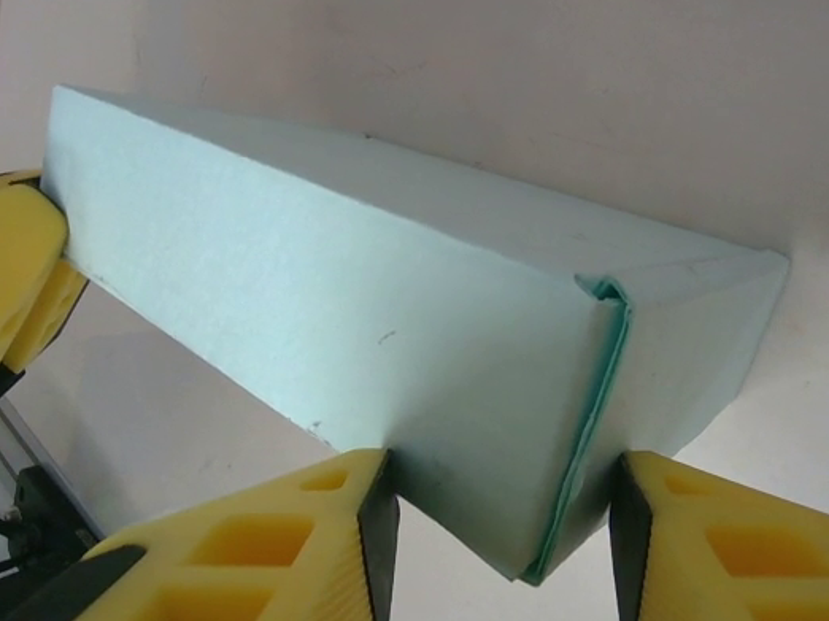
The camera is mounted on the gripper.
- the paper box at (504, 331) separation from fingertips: 3 centimetres.
